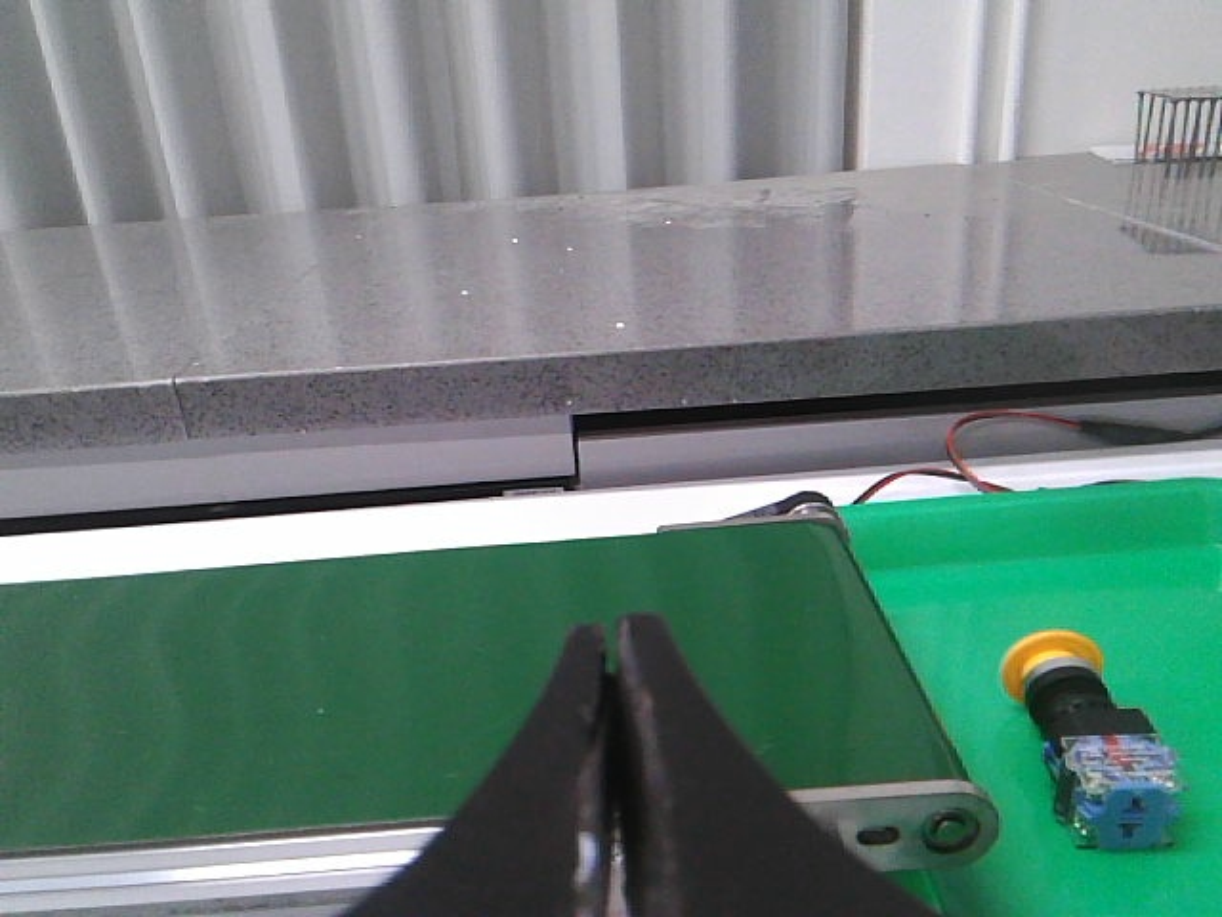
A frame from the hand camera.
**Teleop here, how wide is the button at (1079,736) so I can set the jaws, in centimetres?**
The button at (1079,736) is roughly 3.8 centimetres across.

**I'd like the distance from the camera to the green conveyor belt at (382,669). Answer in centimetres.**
The range from the camera to the green conveyor belt at (382,669) is 32.6 centimetres.

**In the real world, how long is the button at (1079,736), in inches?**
The length of the button at (1079,736) is about 3.1 inches.

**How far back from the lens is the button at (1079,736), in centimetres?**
Looking through the camera, the button at (1079,736) is about 32.4 centimetres away.

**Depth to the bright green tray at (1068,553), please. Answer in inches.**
In this image, the depth of the bright green tray at (1068,553) is roughly 18.9 inches.

